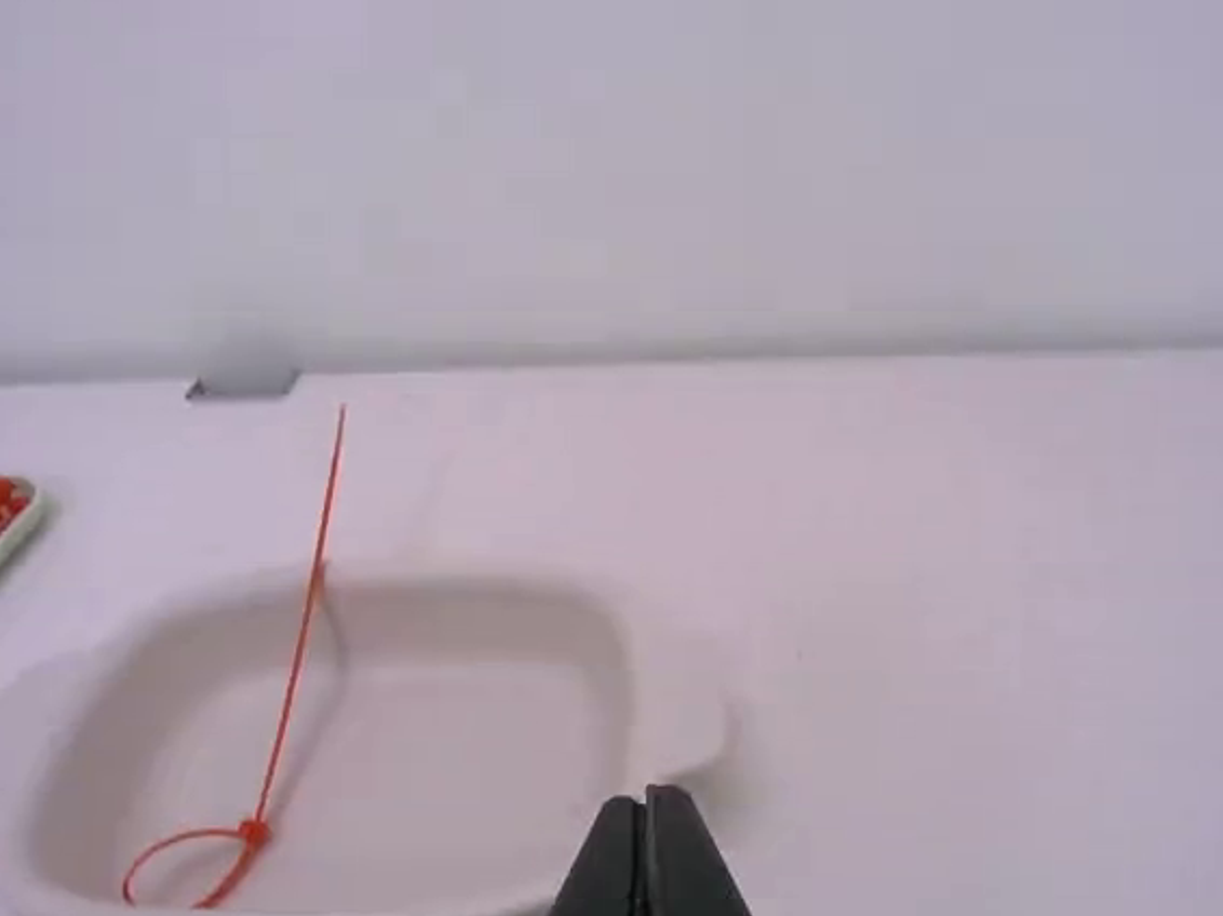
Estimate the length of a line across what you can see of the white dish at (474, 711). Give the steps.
Actual span ~ 21.2 cm
Edge pixels: (39, 753), (718, 753)
Span in the image = 718 - 39 = 679 px
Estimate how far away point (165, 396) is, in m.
0.53
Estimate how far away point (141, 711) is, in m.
0.30
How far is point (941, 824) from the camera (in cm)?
28.0
